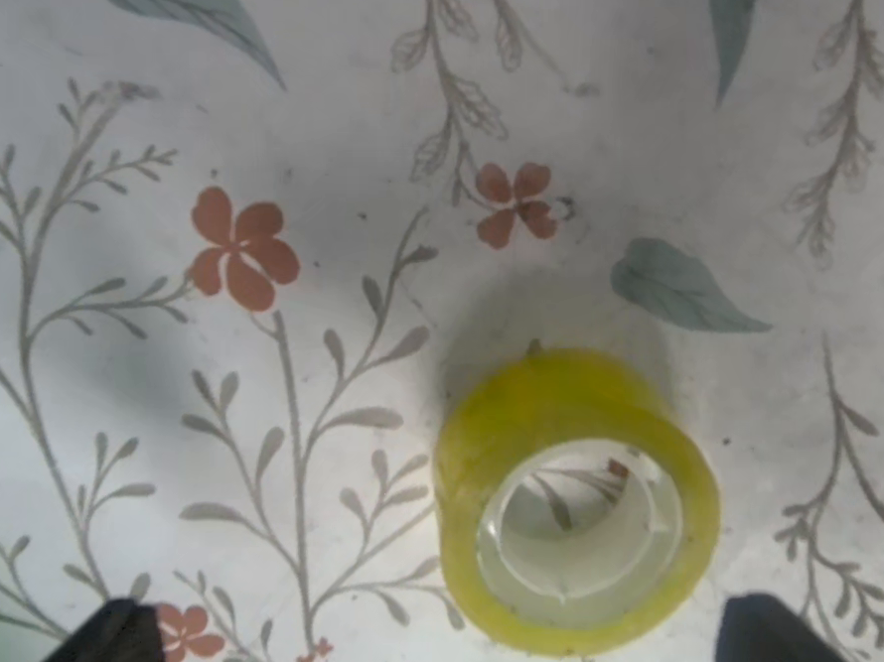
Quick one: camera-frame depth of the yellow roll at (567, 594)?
approximately 11.8cm
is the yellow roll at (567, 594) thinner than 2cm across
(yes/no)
no
